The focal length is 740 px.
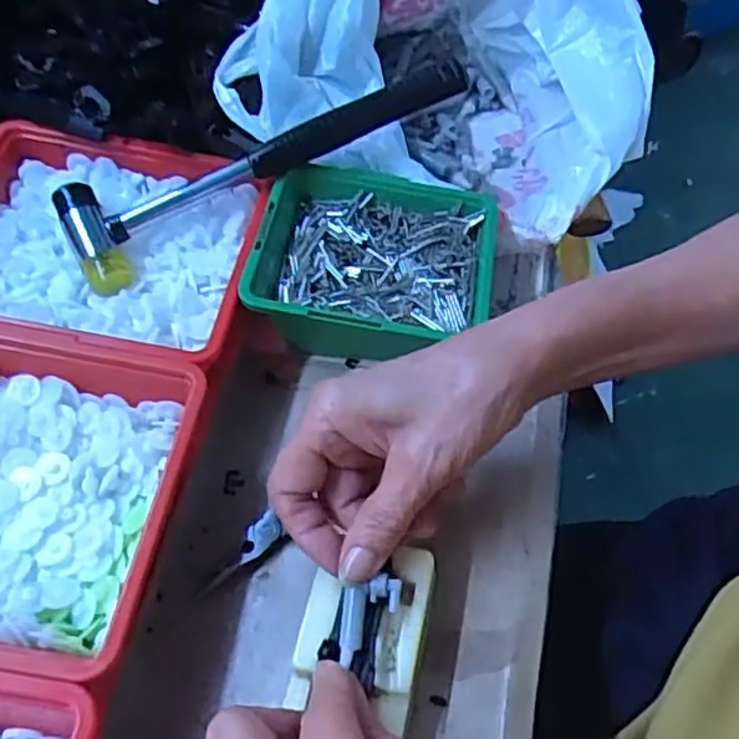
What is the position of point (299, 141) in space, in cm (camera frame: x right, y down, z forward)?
(-3.9, -12.7, 41.3)

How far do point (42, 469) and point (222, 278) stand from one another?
0.450ft

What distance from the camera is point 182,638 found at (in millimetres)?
332

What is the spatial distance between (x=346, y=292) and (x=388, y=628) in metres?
0.178

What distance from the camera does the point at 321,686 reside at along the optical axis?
0.256 metres

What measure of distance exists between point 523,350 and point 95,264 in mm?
237

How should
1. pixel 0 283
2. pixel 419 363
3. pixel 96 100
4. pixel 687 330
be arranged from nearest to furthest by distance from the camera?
pixel 419 363 → pixel 687 330 → pixel 0 283 → pixel 96 100

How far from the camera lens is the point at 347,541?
0.984 ft

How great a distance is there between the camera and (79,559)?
0.327 metres

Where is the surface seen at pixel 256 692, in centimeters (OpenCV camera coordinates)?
(-4.8, 13.8, 31.8)

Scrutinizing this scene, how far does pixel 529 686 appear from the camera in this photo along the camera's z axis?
0.311 meters

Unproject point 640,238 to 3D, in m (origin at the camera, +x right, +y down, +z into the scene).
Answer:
(0.511, -0.248, 1.404)

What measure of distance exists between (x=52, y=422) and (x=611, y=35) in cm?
39.8

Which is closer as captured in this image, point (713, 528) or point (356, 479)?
point (356, 479)

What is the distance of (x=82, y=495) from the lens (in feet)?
1.123

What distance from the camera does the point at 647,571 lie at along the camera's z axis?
391 millimetres

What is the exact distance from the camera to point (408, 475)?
0.945 feet

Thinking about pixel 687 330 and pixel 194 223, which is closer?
pixel 687 330

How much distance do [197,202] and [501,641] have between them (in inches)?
10.99

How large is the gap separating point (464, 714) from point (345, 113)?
312 mm

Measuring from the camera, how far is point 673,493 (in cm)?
111.5

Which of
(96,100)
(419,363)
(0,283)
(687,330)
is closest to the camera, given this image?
(419,363)

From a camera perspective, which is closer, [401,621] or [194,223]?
[401,621]
